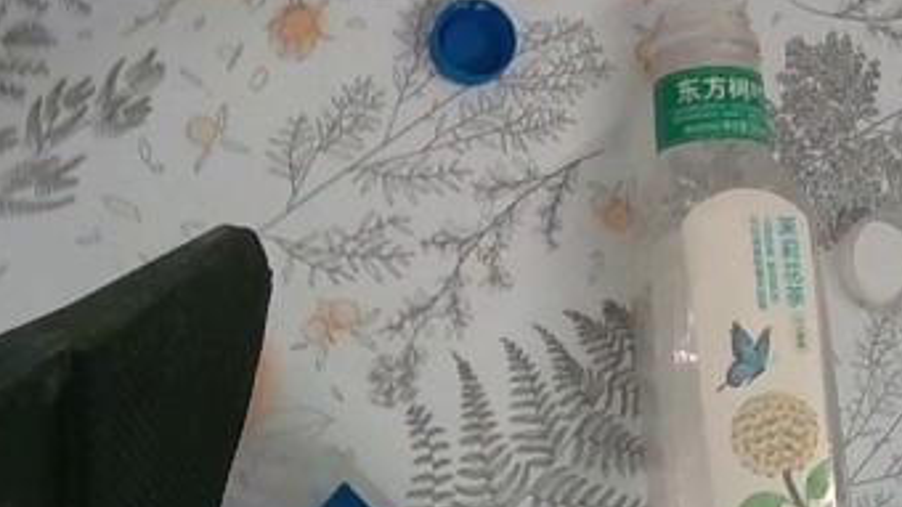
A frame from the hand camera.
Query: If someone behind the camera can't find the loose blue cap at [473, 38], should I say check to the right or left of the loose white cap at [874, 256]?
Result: Left.
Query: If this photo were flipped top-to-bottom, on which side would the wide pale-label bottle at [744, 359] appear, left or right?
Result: Right.
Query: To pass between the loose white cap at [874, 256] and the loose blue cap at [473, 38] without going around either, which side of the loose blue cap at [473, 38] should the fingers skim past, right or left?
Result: Right.
